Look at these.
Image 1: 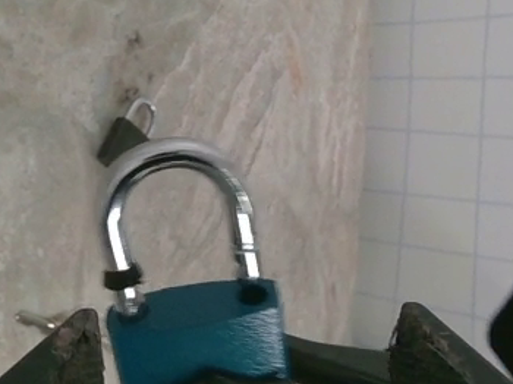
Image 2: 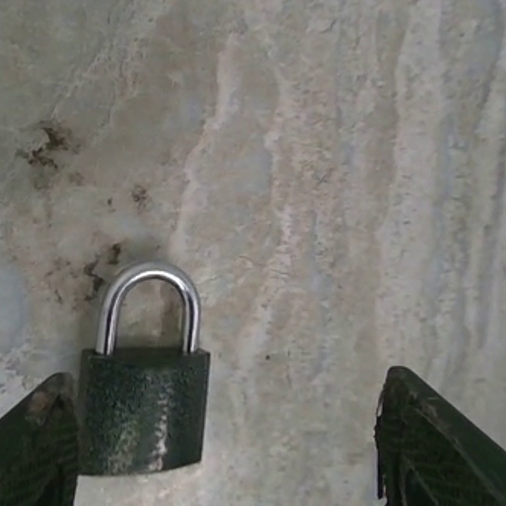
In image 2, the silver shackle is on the left.
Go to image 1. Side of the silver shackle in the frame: left.
